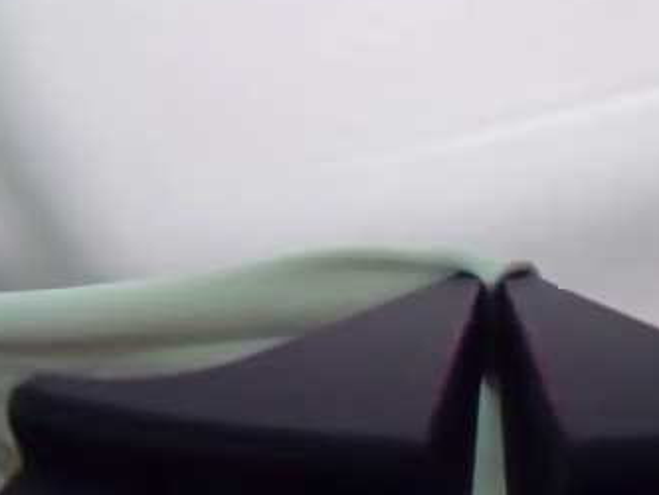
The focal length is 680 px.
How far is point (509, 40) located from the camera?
465 mm

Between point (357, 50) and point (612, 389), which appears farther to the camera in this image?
point (357, 50)

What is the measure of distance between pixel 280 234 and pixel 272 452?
24.63 inches

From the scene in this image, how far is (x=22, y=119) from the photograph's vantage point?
0.732 meters

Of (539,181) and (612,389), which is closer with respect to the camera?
(612,389)

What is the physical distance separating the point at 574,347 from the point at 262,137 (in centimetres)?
55.9

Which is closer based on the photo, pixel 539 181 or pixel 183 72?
pixel 539 181

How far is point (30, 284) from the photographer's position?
3.043 feet

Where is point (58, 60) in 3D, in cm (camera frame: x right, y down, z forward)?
(-29.2, -17.7, 65.7)

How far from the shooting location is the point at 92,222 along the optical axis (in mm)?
780

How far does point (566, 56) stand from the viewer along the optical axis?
454 millimetres

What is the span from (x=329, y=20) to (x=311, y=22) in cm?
1.6

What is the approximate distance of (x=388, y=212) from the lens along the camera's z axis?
59.8cm

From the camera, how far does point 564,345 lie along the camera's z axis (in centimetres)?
6.3

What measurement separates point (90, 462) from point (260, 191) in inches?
23.68

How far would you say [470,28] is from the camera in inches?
18.57

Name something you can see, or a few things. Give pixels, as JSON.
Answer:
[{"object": "t-shirt", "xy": [139, 321]}]

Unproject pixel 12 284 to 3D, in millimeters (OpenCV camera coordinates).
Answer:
(-482, 75, 953)
